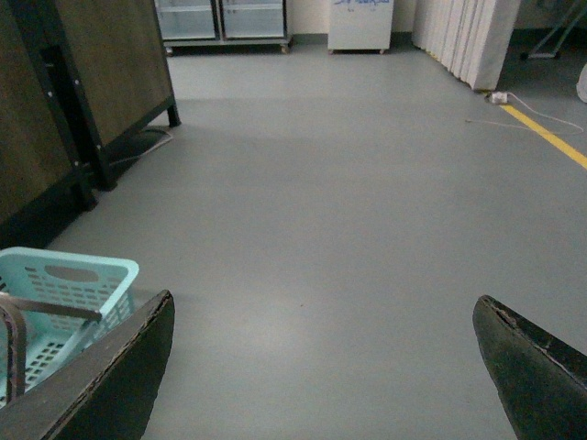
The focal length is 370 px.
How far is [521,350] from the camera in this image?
8.0 centimetres

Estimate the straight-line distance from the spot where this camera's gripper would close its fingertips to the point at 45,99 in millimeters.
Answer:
1160

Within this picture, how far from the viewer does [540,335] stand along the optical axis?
0.261 feet

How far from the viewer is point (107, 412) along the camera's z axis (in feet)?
0.23

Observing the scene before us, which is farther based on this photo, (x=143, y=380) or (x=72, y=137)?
(x=72, y=137)

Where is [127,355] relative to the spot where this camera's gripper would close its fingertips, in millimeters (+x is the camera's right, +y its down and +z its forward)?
(-42, 4, -26)

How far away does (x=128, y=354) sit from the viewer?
7.4 cm

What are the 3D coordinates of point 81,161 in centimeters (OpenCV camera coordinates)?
(-64.8, -19.1, 110.3)

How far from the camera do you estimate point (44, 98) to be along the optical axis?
96.8 centimetres

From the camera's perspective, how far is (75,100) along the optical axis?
106.3 cm

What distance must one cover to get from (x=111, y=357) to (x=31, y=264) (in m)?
0.76

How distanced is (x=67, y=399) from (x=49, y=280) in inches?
30.21

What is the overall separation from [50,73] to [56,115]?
0.406 feet

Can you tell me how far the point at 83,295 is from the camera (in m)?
0.70

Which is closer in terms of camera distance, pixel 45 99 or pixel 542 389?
pixel 542 389

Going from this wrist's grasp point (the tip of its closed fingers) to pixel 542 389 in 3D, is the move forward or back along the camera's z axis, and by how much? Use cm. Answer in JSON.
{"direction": "back", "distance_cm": 2.5}

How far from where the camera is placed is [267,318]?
2.576 ft

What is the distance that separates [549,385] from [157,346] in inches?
3.36

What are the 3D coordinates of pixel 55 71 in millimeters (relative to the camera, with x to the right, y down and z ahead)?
(-670, -431, 1015)

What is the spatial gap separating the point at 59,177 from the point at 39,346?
0.52 m

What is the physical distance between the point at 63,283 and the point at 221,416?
391 mm

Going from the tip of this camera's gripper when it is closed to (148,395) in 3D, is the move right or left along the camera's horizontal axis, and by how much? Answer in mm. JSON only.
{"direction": "left", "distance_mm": 42}

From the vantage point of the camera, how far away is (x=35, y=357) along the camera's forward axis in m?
0.70

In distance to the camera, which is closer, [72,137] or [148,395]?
[148,395]

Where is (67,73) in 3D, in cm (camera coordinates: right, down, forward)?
(-64.2, -42.7, 102.4)
